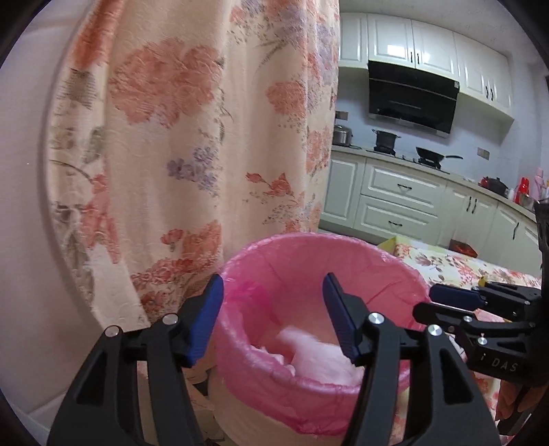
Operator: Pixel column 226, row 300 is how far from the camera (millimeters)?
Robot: Roughly 170 mm from the viewpoint.
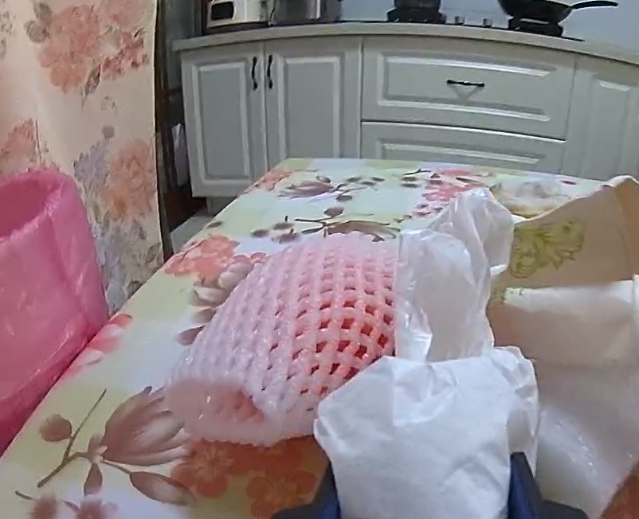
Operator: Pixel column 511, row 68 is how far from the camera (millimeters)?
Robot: Roughly 1504 mm from the viewpoint.
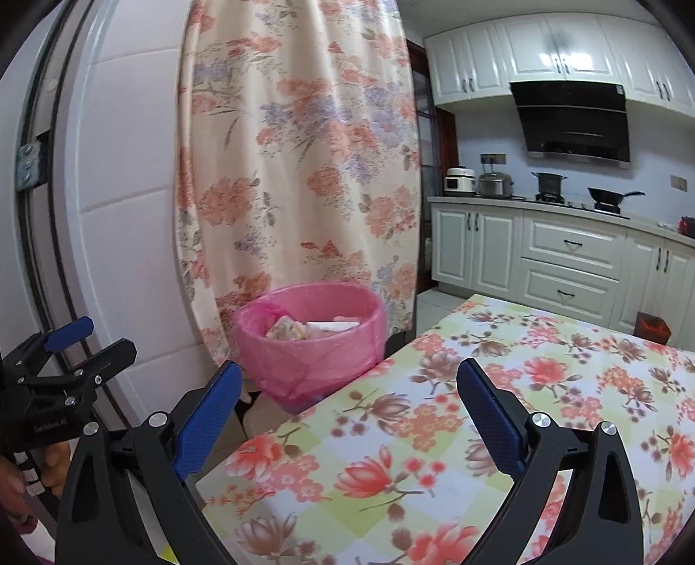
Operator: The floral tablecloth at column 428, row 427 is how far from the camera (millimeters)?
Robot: Roughly 267 mm from the viewpoint.
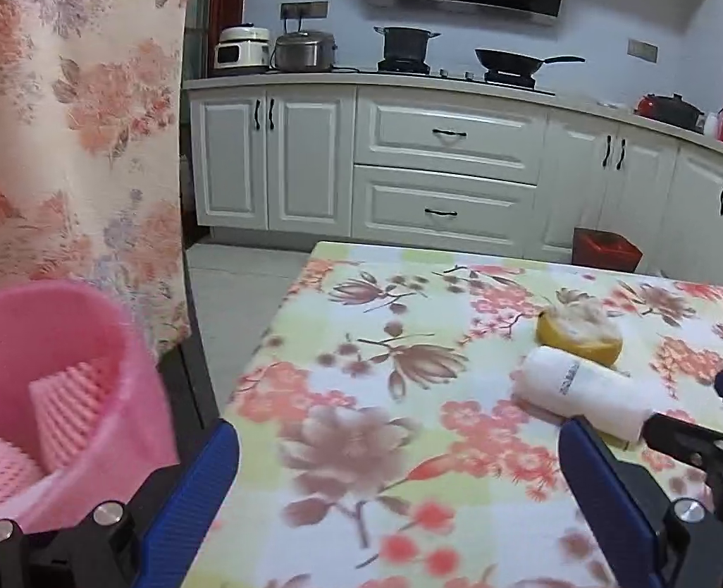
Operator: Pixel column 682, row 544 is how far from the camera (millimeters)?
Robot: Roughly 55 mm from the viewpoint.
